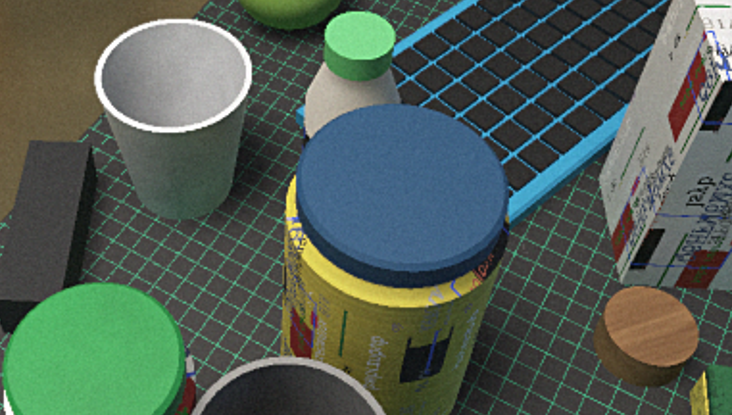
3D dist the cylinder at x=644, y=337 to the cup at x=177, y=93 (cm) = 26.2
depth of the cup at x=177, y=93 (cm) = 53.8
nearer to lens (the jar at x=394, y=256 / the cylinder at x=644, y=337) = jar
